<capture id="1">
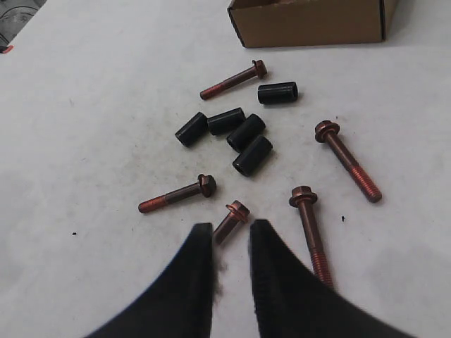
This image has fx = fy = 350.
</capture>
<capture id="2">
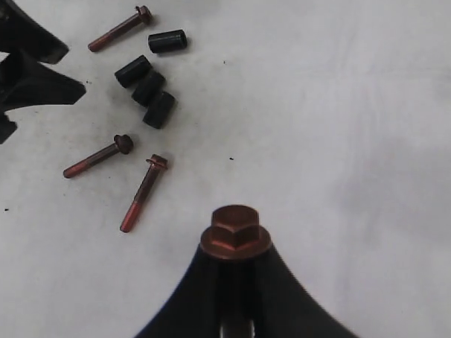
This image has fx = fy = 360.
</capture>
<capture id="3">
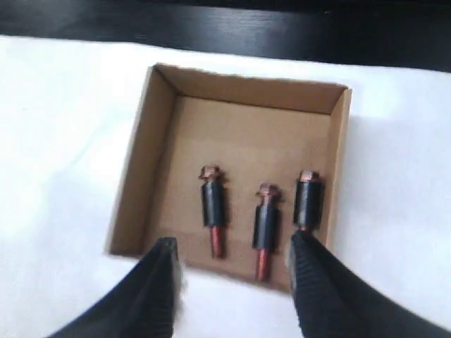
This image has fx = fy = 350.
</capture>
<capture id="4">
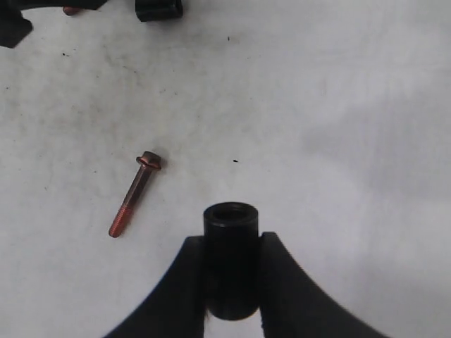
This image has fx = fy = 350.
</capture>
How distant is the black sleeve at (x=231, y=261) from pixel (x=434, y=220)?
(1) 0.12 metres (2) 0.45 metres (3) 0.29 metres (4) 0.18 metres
(4) 0.18 metres
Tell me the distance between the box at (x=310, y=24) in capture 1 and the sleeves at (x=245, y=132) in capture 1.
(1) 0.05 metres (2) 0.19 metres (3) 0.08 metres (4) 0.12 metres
(4) 0.12 metres
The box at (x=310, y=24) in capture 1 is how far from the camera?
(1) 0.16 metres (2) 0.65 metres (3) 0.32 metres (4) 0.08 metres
(3) 0.32 metres
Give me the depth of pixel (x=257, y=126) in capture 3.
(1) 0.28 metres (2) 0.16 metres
(1) 0.28 metres
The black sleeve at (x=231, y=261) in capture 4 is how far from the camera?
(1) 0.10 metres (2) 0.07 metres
(1) 0.10 metres
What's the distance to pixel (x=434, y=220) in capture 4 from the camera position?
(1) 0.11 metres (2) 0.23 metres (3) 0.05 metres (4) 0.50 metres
(2) 0.23 metres
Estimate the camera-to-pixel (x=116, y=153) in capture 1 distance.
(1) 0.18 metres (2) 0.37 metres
(2) 0.37 metres
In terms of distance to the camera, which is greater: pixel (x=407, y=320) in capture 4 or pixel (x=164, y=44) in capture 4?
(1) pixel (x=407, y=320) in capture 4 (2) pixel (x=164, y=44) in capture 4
(2) pixel (x=164, y=44) in capture 4
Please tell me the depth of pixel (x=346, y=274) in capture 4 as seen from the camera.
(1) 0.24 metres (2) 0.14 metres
(1) 0.24 metres
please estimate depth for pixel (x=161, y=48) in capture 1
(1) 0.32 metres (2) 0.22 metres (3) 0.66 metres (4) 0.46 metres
(4) 0.46 metres
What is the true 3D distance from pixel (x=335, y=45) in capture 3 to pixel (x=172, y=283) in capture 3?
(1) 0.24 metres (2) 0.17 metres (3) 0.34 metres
(1) 0.24 metres
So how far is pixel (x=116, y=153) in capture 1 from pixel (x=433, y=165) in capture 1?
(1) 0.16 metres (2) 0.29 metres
(2) 0.29 metres
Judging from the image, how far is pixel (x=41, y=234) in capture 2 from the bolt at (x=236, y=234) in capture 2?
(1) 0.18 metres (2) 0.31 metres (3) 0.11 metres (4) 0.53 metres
(2) 0.31 metres
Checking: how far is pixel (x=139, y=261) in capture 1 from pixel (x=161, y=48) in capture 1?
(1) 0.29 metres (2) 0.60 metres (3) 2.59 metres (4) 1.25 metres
(1) 0.29 metres
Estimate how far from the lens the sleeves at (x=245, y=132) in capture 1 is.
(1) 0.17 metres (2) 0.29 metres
(2) 0.29 metres
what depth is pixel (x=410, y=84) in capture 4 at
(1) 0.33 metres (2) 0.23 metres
(2) 0.23 metres
